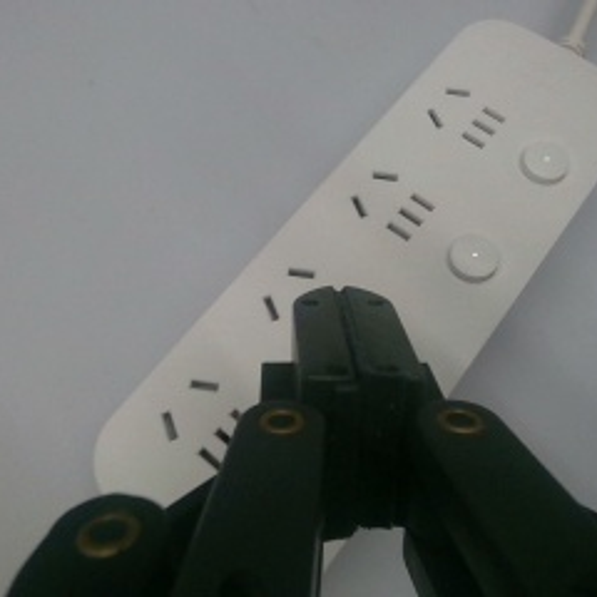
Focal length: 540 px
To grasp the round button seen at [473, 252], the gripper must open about 14 millimeters.
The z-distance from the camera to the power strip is 157 millimeters.
